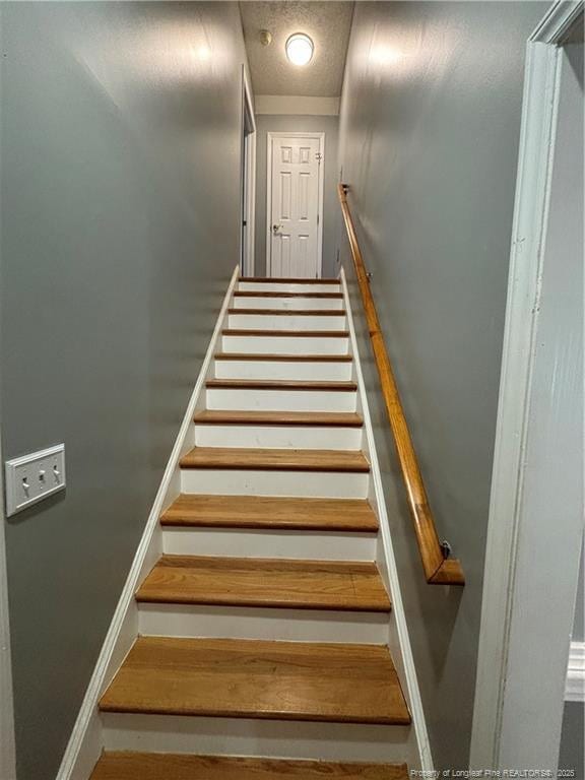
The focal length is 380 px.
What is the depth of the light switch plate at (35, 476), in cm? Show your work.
Edge pixels: (63, 443), (8, 518)
Actual span ≈ 20.8 cm
Span in the image = √((63 - 8)² + (518 - 443)²) = 93 px
Depth = focal length × actual span / span in the image = 380 × 20.8 / 93 = 85.0 cm
